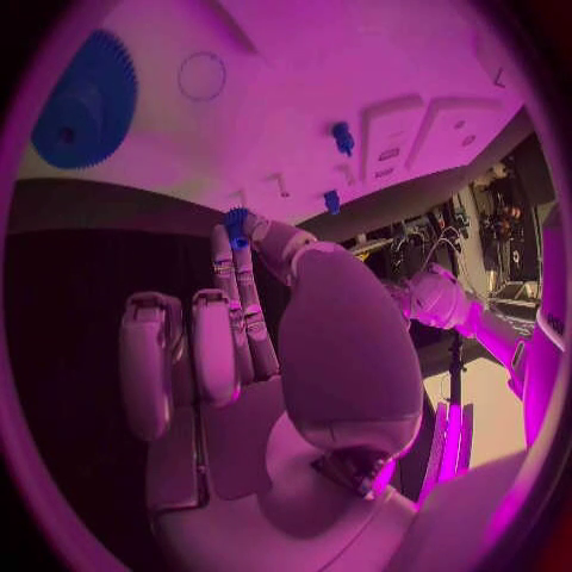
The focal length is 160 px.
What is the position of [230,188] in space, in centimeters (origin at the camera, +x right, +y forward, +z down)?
(-5.1, 14.3, -7.7)

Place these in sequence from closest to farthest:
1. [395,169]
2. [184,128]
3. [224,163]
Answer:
1. [184,128]
2. [224,163]
3. [395,169]

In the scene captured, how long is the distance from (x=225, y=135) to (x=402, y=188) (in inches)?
12.00

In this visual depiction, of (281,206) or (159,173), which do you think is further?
(281,206)

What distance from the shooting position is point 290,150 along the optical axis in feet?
0.387

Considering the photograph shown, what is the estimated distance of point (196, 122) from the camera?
0.068 m

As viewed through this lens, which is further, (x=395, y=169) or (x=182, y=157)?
(x=395, y=169)

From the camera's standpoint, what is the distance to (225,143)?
92mm

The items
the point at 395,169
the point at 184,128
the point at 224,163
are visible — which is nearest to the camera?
the point at 184,128

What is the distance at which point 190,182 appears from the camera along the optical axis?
0.114m

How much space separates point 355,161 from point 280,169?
0.085 m

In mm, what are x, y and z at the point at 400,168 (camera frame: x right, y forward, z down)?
(158, 156, -124)

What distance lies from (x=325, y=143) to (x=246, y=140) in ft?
0.227

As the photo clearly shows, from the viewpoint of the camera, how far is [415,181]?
7.98 inches

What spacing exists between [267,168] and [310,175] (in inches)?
2.11

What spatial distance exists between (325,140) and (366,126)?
36 millimetres

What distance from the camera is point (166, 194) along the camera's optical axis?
0.114 meters

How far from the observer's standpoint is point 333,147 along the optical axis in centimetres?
12.2

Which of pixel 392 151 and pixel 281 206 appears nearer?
pixel 392 151

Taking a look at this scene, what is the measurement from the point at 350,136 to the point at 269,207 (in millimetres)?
130

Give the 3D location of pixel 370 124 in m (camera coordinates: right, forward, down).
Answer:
(0.069, 0.090, -0.101)

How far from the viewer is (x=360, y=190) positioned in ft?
0.709

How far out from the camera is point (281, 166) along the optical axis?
0.134 m
